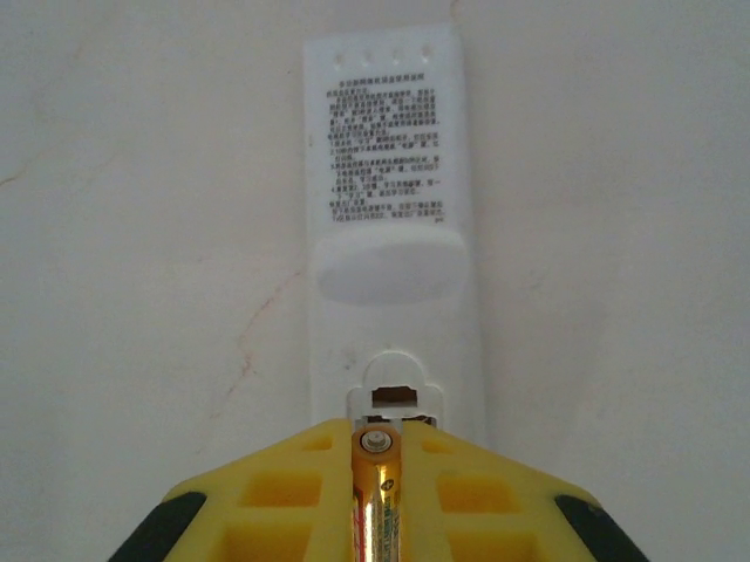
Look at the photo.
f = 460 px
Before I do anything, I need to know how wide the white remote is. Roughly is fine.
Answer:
5 centimetres.
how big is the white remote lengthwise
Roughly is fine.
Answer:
12 centimetres.
